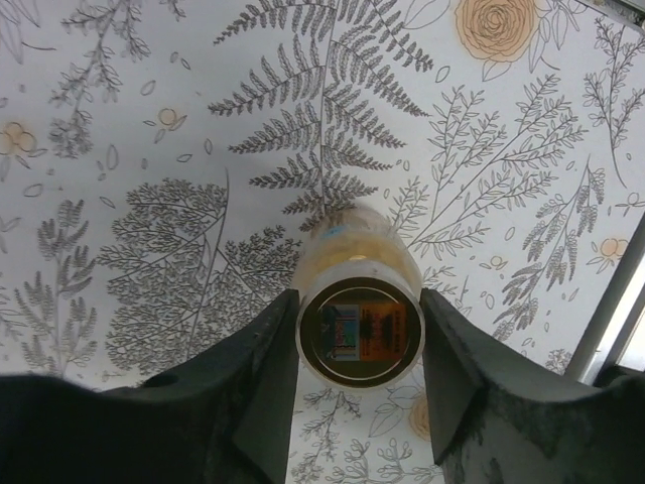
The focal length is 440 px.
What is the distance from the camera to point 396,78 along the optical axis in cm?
20.6

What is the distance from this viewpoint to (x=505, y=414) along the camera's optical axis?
5.9 cm

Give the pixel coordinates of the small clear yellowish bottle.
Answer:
(356,253)

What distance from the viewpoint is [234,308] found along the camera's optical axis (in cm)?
23.0

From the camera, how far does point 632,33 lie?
0.670ft

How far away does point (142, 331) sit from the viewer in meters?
0.231

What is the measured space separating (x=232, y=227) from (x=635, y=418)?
0.655ft

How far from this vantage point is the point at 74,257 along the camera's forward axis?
22.0cm

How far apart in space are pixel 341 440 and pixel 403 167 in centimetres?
16.0

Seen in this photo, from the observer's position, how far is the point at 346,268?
0.130 meters

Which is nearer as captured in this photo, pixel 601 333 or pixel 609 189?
pixel 609 189

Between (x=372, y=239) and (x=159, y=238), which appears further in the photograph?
(x=159, y=238)

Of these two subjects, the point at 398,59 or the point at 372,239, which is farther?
the point at 398,59

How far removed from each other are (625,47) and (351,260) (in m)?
0.191

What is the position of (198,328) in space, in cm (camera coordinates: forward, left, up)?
(23.2, 6.4, -4.5)

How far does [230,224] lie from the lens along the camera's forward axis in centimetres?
22.0

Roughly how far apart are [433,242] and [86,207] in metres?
0.171

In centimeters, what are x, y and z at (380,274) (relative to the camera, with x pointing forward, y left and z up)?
(12.8, -1.7, -1.0)
